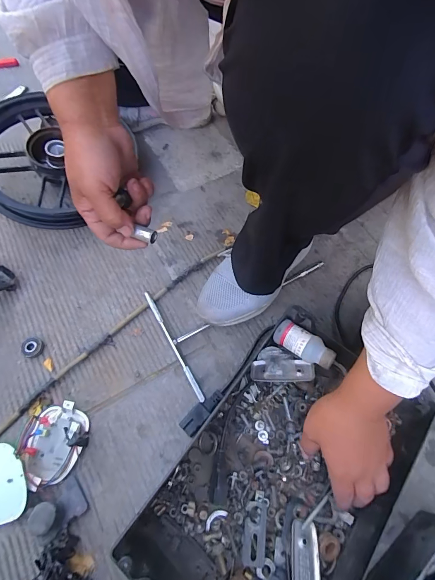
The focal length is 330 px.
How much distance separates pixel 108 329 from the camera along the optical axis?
0.52m

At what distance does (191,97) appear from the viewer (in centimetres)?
44.5

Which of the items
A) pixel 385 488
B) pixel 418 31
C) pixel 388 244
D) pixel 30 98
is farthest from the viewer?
pixel 30 98

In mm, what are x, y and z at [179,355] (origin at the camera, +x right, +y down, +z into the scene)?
(-55, 95, 492)

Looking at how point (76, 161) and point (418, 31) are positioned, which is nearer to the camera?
point (418, 31)

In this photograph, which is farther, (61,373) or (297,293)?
(297,293)

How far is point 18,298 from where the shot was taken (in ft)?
1.75

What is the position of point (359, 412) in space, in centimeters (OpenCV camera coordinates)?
(14.1, 12.0, 33.3)

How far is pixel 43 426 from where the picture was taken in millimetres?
450

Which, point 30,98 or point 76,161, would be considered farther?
point 30,98

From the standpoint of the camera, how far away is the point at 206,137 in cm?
66.7

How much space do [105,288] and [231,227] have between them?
0.24 meters

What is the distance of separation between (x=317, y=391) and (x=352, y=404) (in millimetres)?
113

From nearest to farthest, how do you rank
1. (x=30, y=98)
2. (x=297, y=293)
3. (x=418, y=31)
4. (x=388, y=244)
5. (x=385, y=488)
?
1. (x=418, y=31)
2. (x=388, y=244)
3. (x=385, y=488)
4. (x=297, y=293)
5. (x=30, y=98)

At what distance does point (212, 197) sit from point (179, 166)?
0.327ft

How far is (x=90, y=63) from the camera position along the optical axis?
0.976 ft

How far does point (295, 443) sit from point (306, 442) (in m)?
0.07

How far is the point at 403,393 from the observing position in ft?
0.96

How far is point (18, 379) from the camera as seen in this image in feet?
1.58

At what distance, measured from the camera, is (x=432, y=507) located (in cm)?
43.4

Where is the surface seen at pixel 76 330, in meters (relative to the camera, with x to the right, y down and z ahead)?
(-0.212, 0.060, 0.512)

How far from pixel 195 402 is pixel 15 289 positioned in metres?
0.34

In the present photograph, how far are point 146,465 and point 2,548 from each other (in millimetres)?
177
